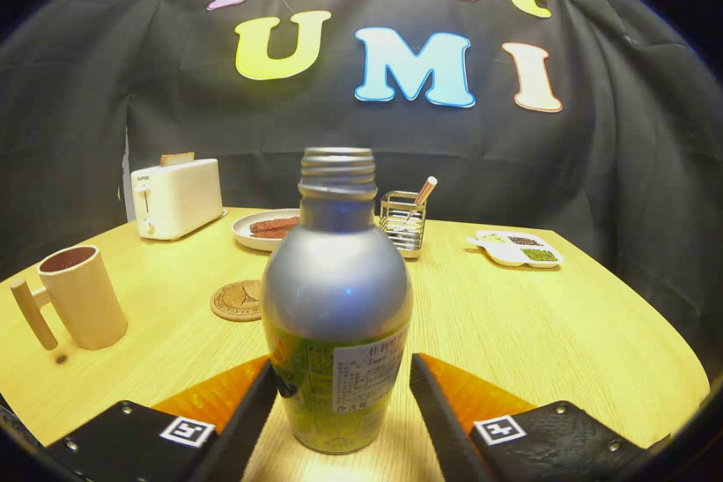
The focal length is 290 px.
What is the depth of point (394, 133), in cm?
68.9
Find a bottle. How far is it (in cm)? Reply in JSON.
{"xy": [335, 302], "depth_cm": 9.1}
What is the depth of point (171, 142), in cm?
83.3
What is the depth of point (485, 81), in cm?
57.4
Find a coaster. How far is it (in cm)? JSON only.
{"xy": [237, 298], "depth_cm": 31.9}
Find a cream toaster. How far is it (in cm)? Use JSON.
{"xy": [179, 203], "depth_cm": 52.0}
